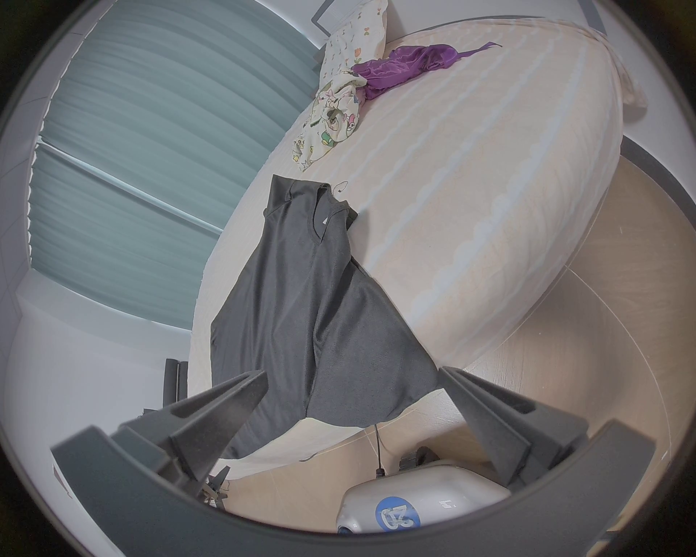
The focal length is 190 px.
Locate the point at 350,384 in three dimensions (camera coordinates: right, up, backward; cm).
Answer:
(0.3, -10.8, -17.6)

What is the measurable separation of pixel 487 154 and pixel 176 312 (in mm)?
2845

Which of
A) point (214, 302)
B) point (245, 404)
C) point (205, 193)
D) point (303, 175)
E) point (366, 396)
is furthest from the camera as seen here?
point (205, 193)

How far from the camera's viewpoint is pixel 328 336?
19.9 centimetres

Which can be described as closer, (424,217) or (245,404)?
(245,404)

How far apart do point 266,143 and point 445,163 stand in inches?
65.63

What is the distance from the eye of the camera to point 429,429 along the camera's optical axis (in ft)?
1.447

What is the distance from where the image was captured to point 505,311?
15.9 centimetres

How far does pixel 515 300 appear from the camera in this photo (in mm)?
154

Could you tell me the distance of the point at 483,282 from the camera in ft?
0.454

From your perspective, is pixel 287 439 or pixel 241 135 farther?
pixel 241 135

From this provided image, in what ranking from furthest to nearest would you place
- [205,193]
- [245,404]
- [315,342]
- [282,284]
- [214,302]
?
[205,193] → [214,302] → [282,284] → [315,342] → [245,404]

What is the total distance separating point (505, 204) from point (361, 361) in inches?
7.78

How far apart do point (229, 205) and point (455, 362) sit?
1.888 meters

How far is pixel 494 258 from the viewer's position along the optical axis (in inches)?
5.25

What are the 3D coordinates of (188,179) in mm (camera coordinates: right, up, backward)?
(-1305, 816, -1140)

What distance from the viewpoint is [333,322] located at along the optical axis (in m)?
0.201

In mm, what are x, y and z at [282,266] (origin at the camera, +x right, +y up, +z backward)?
(-120, 23, -336)

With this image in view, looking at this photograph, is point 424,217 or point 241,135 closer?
point 424,217

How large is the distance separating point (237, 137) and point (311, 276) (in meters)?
1.648

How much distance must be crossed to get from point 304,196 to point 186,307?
2433mm

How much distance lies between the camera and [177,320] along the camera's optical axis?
1857 mm

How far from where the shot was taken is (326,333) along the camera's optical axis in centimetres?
20.3
